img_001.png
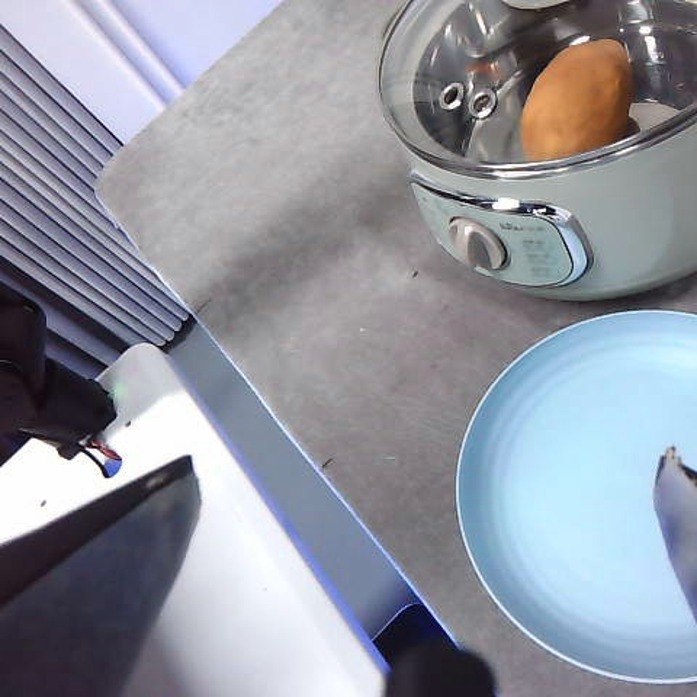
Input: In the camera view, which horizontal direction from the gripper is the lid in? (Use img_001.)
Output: right
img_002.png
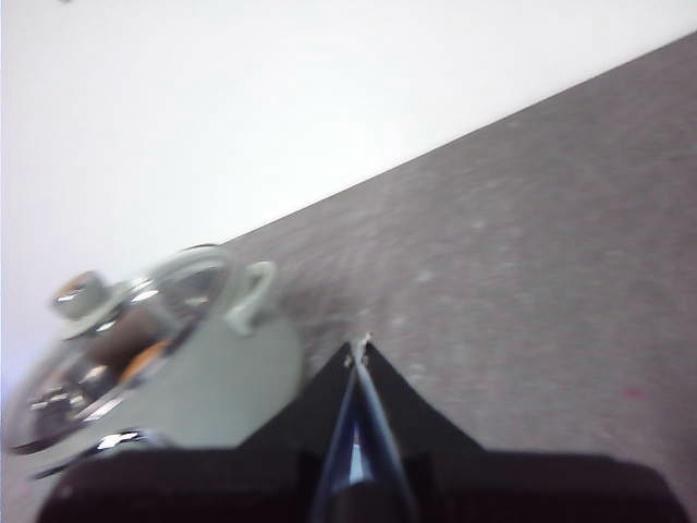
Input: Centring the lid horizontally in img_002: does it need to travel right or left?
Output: right
